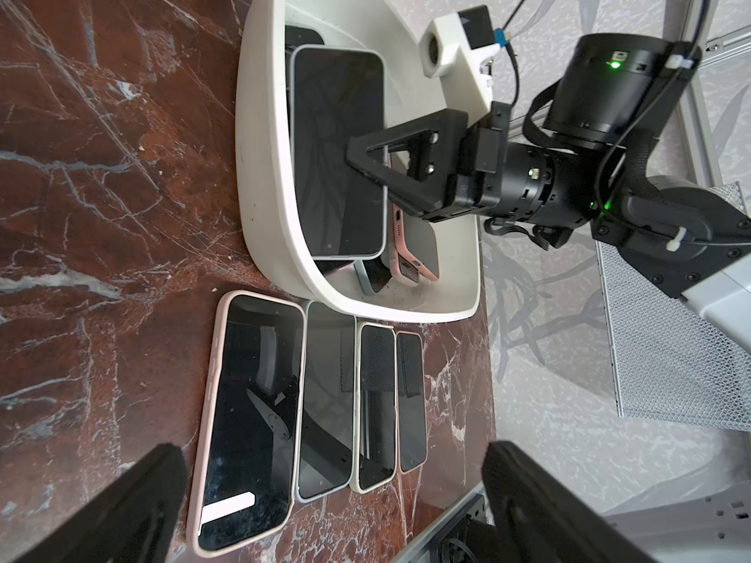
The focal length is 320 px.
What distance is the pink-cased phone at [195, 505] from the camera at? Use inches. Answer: 7.3
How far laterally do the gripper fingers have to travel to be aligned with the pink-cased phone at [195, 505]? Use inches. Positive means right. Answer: -3.2
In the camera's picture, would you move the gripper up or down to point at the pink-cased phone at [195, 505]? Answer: down
